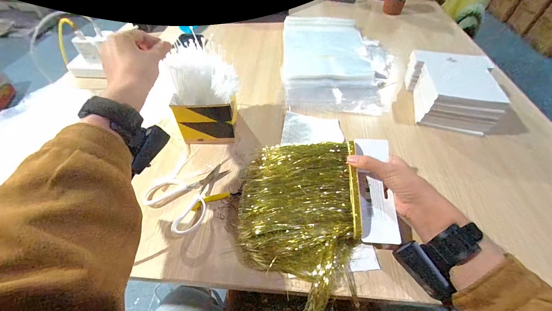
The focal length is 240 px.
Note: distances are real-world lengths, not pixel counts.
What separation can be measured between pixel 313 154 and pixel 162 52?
286 millimetres

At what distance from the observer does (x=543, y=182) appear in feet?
1.500

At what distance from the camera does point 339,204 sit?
0.355 meters

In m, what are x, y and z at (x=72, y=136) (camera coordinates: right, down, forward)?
(-0.199, -0.019, 0.233)

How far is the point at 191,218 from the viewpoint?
38.3 centimetres

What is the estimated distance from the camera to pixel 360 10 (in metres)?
1.107

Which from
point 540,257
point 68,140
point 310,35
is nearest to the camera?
point 68,140

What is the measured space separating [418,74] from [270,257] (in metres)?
0.547

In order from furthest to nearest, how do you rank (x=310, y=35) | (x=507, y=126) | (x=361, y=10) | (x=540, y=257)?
1. (x=361, y=10)
2. (x=310, y=35)
3. (x=507, y=126)
4. (x=540, y=257)

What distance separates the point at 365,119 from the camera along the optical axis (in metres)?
0.541

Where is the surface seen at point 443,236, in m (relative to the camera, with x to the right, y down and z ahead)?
(0.219, 0.107, 0.314)

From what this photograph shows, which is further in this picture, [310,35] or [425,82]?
[310,35]

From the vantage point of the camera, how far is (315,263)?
330 mm

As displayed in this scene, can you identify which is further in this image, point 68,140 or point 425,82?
point 425,82

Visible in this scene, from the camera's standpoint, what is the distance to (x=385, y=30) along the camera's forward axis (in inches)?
40.54

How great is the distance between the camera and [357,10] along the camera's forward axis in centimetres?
111.6

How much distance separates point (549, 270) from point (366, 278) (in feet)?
0.994

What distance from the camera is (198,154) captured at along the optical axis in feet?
1.528

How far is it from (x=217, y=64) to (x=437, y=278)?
18.35 inches

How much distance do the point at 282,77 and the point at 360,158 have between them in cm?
37.7

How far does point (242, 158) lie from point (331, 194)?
0.611 feet

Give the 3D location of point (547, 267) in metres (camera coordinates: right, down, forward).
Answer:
(0.426, 0.175, 0.375)

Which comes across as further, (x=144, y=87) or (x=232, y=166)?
(x=232, y=166)
